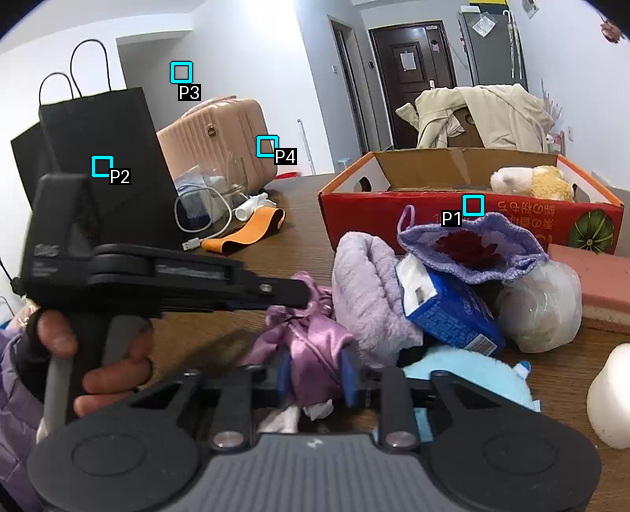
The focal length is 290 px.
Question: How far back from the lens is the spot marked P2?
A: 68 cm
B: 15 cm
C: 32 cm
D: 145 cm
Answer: C

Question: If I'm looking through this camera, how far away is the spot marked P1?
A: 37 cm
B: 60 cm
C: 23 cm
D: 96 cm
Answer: C

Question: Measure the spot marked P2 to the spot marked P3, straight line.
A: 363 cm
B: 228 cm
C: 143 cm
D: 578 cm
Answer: A

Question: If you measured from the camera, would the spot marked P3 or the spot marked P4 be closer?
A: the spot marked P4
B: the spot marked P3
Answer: A

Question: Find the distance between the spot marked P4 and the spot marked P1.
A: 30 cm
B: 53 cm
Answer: B

